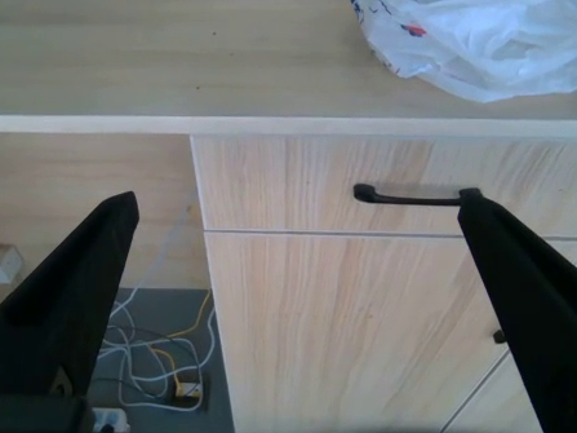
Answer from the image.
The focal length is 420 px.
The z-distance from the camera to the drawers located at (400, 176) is 41.5 centimeters.
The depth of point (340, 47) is 47.0 centimeters.
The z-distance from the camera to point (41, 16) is 53.4 centimeters.
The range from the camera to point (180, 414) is 107.4 centimeters.
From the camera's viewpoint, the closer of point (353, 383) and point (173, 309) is point (353, 383).
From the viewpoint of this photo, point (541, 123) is 37.7 centimeters away.
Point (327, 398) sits 77.6 centimeters from the camera.
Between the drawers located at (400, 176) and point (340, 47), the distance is 16.4 centimeters.
